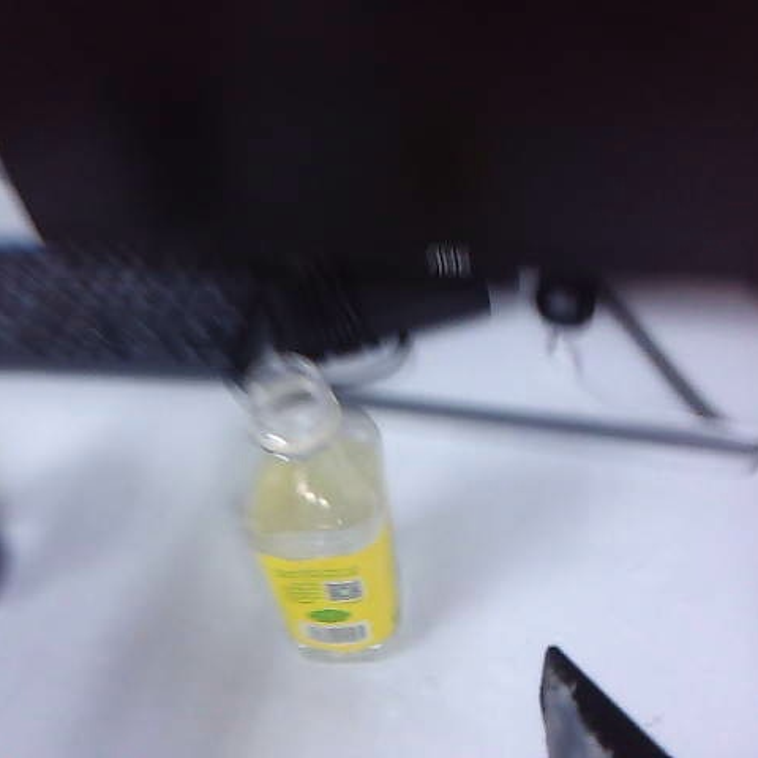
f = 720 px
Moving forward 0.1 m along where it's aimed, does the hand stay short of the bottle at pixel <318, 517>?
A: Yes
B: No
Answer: A
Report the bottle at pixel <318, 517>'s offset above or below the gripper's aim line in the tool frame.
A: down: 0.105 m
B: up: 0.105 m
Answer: A
